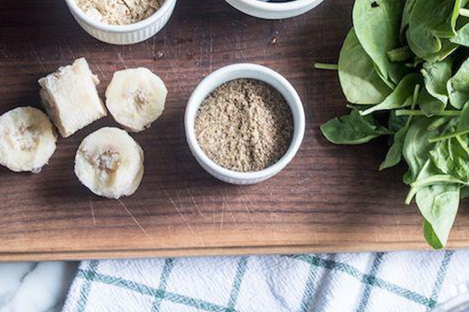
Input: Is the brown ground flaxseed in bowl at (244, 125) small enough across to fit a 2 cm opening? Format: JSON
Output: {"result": false}
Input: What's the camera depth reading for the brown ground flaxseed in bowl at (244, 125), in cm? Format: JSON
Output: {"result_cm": 75}
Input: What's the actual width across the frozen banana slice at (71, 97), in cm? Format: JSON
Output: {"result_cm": 3}
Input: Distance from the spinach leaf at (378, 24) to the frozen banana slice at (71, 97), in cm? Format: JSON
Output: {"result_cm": 17}
